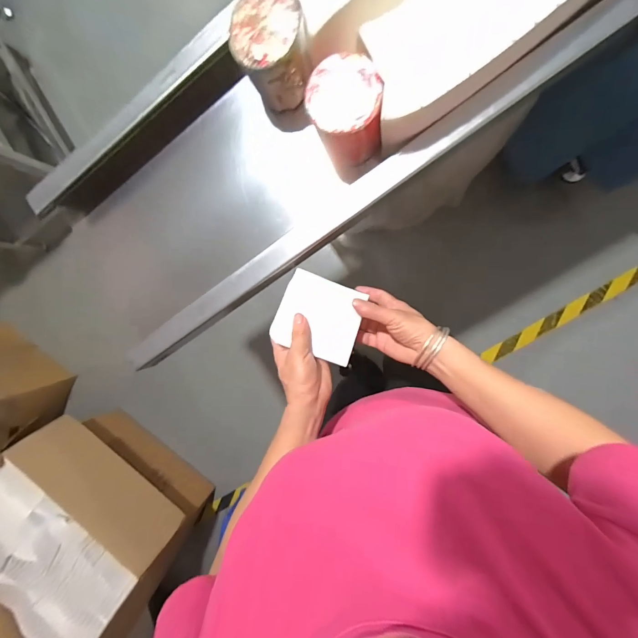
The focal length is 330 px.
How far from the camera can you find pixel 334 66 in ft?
1.153

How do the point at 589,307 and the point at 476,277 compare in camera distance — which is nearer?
the point at 589,307

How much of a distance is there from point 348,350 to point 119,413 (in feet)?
4.509

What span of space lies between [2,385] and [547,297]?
224.0cm

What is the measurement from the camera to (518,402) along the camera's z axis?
36.8 cm

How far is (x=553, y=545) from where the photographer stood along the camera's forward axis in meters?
0.162

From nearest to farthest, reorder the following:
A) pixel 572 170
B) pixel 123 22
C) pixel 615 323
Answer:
pixel 572 170 → pixel 615 323 → pixel 123 22

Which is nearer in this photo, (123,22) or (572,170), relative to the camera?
(572,170)

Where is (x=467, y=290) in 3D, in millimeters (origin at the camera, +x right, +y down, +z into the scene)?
(679, -132, 1499)

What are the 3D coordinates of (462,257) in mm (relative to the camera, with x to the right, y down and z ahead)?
(629, -270, 1439)

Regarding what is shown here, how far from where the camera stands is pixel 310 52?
36.9cm

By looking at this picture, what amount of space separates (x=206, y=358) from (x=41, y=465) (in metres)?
0.704

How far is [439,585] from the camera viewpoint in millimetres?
168

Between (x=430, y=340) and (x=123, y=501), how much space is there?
5.567 feet

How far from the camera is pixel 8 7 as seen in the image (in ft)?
4.757

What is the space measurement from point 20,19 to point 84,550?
2182 mm

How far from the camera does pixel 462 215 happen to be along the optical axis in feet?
4.353

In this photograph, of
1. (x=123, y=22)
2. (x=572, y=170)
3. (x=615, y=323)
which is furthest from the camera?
(x=123, y=22)

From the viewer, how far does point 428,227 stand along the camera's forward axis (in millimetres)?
1389

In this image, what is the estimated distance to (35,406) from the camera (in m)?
1.390

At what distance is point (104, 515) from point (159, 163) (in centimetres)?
158.0

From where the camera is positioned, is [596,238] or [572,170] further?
[596,238]

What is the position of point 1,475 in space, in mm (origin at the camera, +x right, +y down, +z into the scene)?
(-1069, 527, 1107)
